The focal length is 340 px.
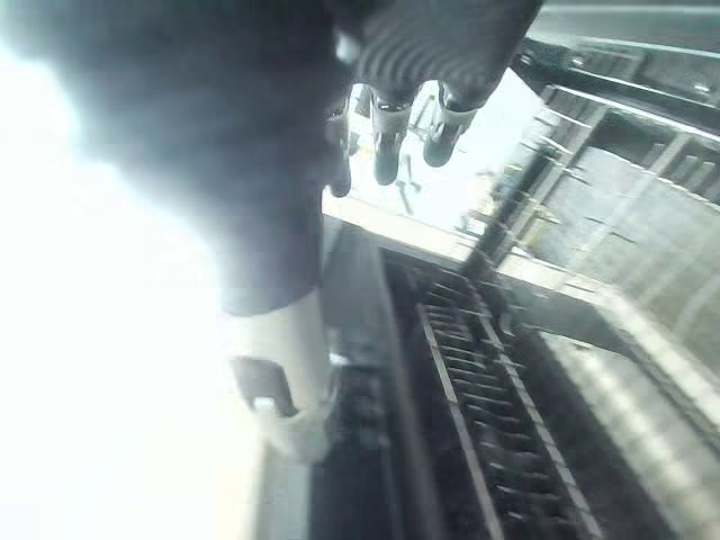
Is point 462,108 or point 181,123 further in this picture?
point 462,108

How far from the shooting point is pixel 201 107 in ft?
0.145

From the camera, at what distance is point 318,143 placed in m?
0.055

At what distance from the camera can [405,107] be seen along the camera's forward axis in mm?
134

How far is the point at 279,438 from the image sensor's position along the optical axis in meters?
0.113

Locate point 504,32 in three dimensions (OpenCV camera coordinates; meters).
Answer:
(0.033, -0.055, 0.075)

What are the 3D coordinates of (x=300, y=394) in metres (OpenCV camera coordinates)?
(-0.016, 0.034, 0.106)

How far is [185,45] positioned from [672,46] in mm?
220

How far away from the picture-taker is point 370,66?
8.8 centimetres

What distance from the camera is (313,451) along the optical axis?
0.124m

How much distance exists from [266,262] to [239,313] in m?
0.017

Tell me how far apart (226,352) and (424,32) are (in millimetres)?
93

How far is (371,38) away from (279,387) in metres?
0.095

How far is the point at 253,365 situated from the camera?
9.3 centimetres

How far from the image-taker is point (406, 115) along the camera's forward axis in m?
0.140

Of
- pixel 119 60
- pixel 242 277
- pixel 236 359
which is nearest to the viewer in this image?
pixel 119 60

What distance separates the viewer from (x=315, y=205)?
6.3cm

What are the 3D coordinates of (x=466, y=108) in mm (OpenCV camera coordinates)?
(35, -54, 105)

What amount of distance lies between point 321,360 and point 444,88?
8.4 cm

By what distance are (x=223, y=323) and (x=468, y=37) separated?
87 millimetres

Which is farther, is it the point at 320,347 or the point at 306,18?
the point at 320,347

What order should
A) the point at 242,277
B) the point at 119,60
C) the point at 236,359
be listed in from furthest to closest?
the point at 236,359
the point at 242,277
the point at 119,60
